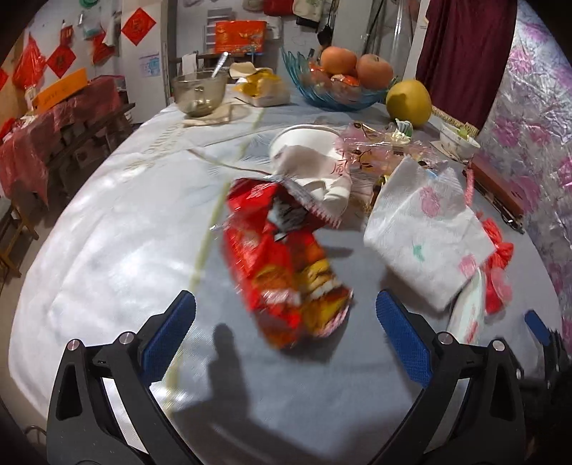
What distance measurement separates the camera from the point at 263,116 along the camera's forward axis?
359mm

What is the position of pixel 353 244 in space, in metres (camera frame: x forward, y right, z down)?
(0.182, 0.057, 0.013)

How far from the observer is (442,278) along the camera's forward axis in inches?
4.73

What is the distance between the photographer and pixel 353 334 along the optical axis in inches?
5.13

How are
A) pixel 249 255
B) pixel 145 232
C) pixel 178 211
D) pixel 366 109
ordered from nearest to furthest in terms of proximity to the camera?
pixel 249 255, pixel 145 232, pixel 178 211, pixel 366 109

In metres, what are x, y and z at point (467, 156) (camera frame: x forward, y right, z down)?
(0.353, 0.413, -0.167)

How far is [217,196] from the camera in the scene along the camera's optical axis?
0.204m

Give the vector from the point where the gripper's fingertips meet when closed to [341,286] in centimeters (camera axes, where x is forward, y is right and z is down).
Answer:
(0.4, 3.5, 0.1)

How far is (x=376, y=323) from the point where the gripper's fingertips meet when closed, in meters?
0.071

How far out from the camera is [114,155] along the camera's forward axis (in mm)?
247

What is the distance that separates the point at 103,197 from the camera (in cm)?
18.7

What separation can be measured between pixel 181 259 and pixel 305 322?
0.337 feet

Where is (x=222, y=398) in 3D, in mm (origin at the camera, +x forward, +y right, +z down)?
(95, -37, 97)

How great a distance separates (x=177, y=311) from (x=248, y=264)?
46mm

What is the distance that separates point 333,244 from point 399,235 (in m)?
0.065

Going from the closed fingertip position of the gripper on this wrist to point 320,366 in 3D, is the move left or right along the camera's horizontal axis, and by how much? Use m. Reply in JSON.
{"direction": "right", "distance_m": 0.021}

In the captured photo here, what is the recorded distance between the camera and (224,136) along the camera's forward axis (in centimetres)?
29.0

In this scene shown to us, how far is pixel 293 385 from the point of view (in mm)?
106

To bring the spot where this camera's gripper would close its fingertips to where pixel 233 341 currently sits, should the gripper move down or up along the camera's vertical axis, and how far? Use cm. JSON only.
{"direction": "down", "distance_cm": 3.4}

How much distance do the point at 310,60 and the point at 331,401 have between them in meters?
0.547

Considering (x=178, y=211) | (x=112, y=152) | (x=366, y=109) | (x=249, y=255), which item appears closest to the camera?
(x=249, y=255)

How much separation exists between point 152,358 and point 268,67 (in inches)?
94.26

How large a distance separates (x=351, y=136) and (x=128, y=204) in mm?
233

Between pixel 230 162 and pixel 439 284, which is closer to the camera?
pixel 439 284

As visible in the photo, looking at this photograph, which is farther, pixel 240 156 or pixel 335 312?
pixel 240 156

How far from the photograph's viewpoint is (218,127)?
0.310m
